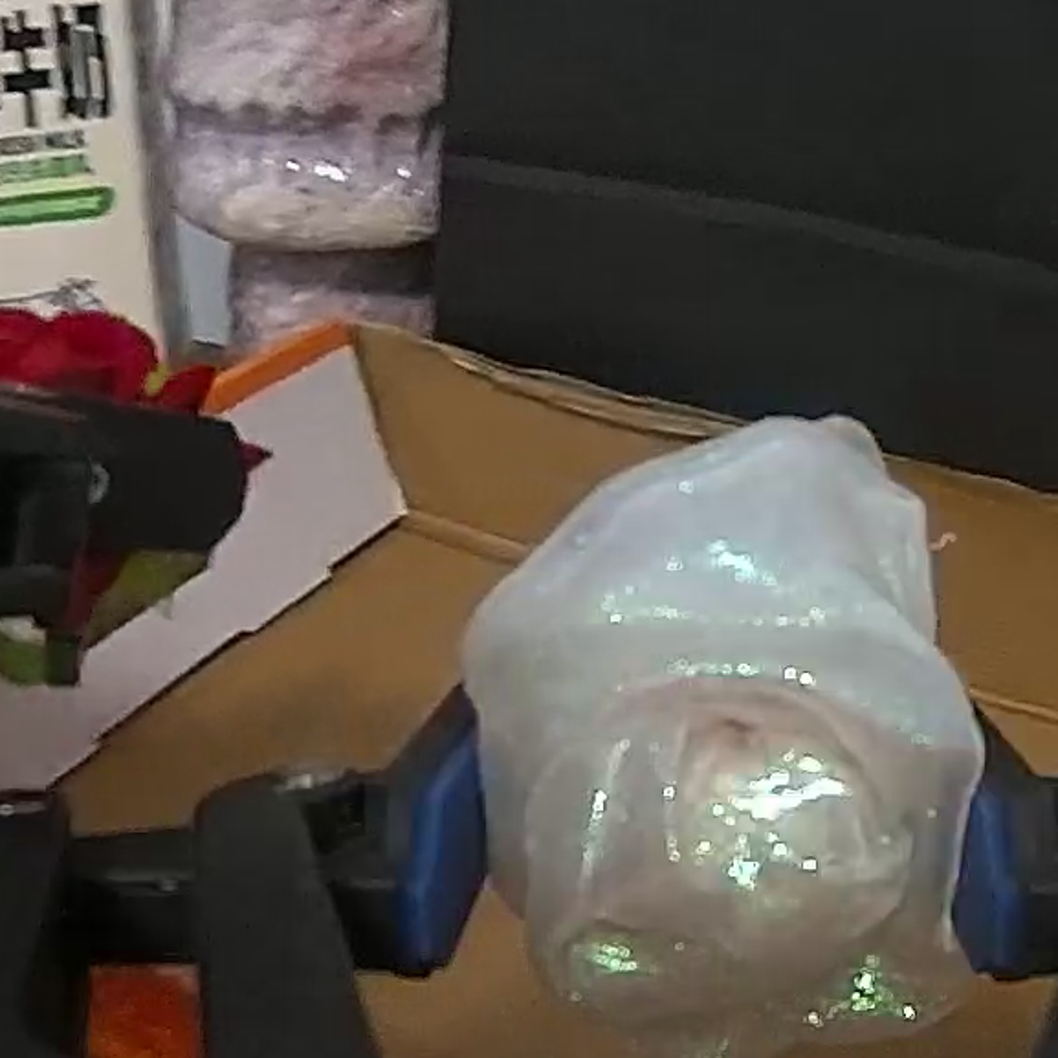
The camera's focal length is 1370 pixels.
The real width of the glittery translucent wrapper located at (730, 739) is roughly 4.1 centimetres.
From where the picture was taken, the glittery translucent wrapper located at (730, 739) is about 10.9 centimetres away.
